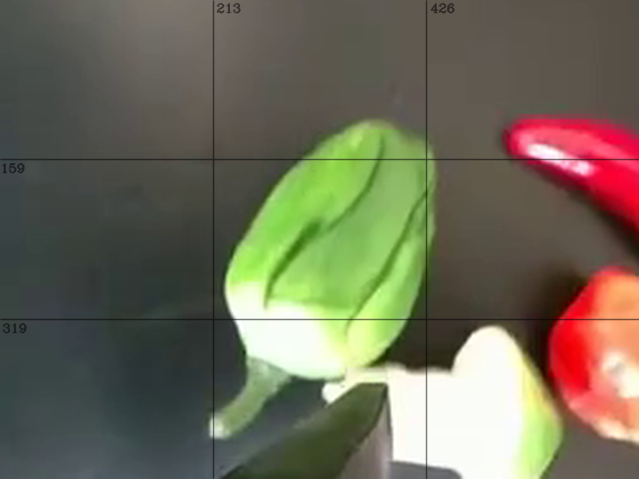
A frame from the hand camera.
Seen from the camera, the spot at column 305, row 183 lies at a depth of 11.5 cm.
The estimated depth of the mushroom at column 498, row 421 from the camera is 11.3 cm.
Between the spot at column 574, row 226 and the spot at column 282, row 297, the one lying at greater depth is the spot at column 574, row 226.
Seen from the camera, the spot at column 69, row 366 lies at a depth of 13.0 cm.
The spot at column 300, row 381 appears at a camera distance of 13.1 cm.
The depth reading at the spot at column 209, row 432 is 13.2 cm.
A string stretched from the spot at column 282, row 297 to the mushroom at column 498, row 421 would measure 3.5 cm.
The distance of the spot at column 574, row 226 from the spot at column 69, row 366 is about 8.2 cm.
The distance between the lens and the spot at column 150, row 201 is 13.0 cm.
